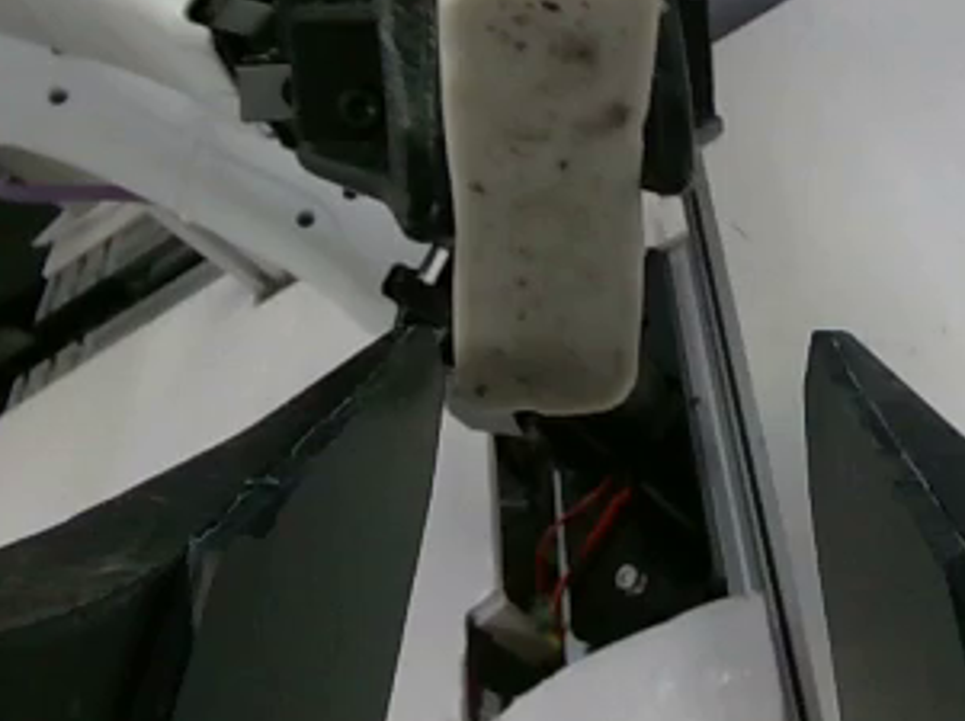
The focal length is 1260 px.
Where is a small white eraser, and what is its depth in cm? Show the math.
Location: (549, 4)
Edges: (450, 168), (639, 168)
Size in pixels = 639 − 450 = 189 px
Physical size ≈ 1.9 cm
Distance from the camera = focal length × physical size / size in pixels = 1260 × 1.9 / 189 = 12.7 cm
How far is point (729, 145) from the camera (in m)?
0.68
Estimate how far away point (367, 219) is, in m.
0.47
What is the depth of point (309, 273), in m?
0.48
